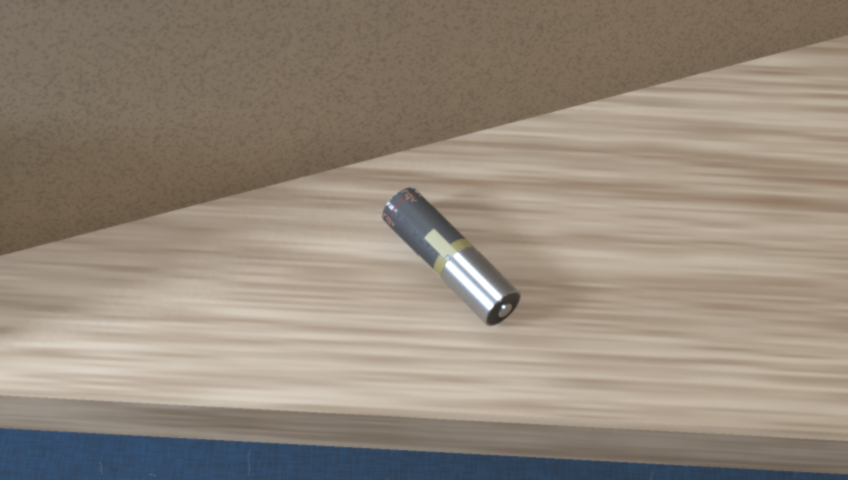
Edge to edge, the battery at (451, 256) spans 17 millimeters.
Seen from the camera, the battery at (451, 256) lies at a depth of 636 millimeters.
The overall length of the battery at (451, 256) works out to 68 millimeters.
